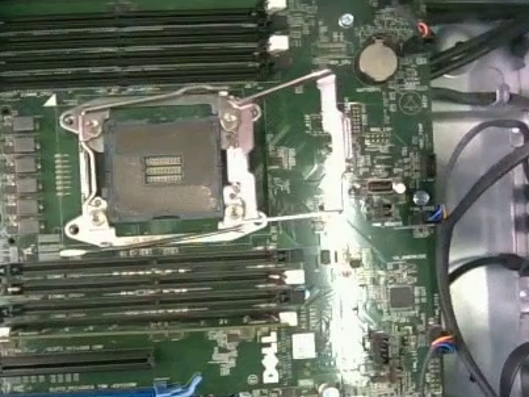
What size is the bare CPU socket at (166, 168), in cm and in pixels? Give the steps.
Real span ≈ 5.9 cm
Endpoints: (106, 171), (221, 166)
Span in the image = sqrt((221 - 106)^2 + (171 - 166)^2) = 115 px
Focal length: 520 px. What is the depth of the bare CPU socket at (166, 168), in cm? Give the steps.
Depth = focal length * real span / span in the image = 520 * 5.9 / 115 = 26.7 cm
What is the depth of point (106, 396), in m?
0.258
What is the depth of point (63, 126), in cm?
26.2
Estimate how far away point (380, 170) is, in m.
0.271
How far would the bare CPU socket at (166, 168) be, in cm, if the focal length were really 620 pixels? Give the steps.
Depth = focal length * real span / span in the image = 620 * 5.9 / 115 = 31.8 cm
